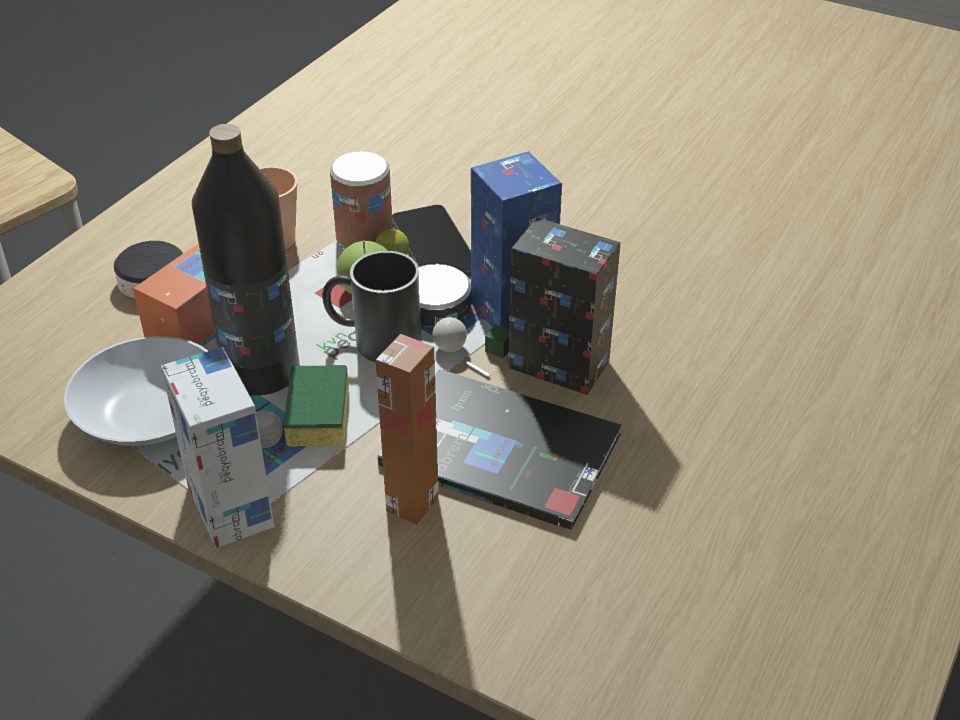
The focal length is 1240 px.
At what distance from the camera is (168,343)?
4.593 ft

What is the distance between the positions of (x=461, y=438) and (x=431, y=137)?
630mm

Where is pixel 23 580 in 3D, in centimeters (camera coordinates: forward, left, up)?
(208.0, 76.4, -36.9)

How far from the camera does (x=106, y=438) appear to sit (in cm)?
127.9

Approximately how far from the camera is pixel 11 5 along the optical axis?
3.685 metres

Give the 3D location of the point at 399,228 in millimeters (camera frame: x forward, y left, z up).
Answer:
(1613, 104, 171)

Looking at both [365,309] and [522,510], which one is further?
[365,309]

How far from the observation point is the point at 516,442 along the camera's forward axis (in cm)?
131.3

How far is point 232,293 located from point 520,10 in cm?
101.9

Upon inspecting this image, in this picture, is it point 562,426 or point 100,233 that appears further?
point 100,233

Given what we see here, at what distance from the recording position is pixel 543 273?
1309 millimetres

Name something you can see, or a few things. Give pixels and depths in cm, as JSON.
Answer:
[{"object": "ball", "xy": [449, 334], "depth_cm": 141.4}, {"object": "box", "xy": [562, 304], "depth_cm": 132.3}]

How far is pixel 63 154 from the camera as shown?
3072mm

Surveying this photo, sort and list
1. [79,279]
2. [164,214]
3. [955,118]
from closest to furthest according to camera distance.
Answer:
[79,279]
[164,214]
[955,118]

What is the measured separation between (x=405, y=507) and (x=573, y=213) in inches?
22.62

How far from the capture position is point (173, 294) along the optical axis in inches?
55.09

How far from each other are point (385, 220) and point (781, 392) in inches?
20.92

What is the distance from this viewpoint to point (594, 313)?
131.2 centimetres
